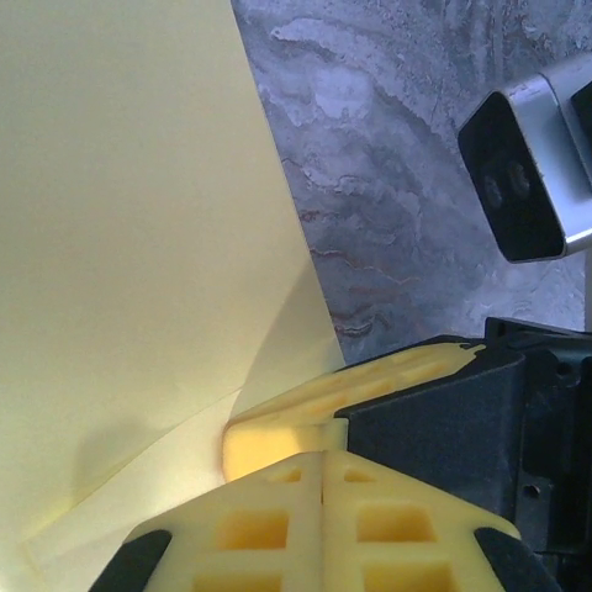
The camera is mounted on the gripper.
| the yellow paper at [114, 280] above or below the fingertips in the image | above |
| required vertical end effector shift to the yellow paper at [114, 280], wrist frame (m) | up by 0.03 |
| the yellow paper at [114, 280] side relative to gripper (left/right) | left |
